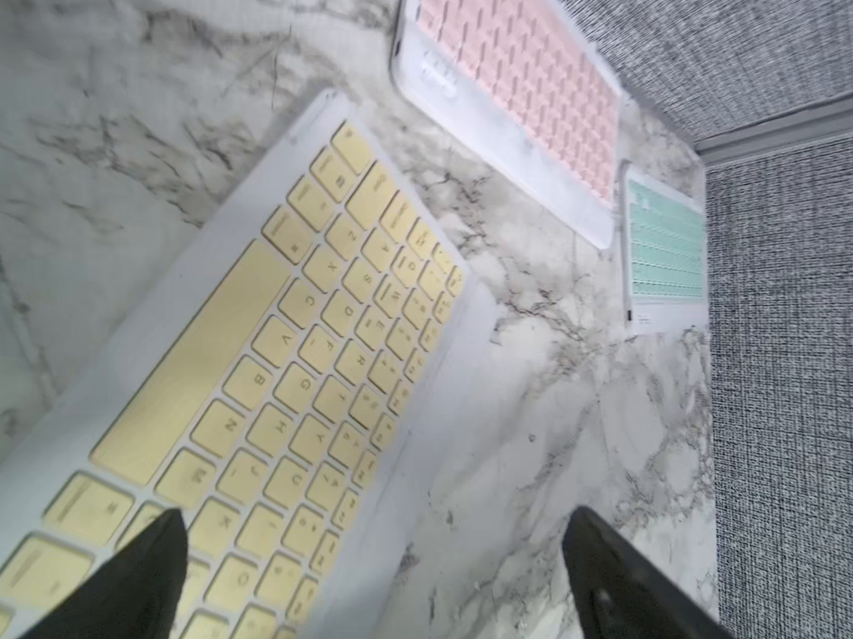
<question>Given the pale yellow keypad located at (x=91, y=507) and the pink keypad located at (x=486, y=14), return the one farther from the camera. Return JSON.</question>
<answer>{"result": "pink keypad"}</answer>
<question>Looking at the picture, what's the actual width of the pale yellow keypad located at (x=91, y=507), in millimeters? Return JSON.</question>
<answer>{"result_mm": 19}</answer>
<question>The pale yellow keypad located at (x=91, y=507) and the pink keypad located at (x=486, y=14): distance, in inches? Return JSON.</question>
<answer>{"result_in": 11.8}</answer>
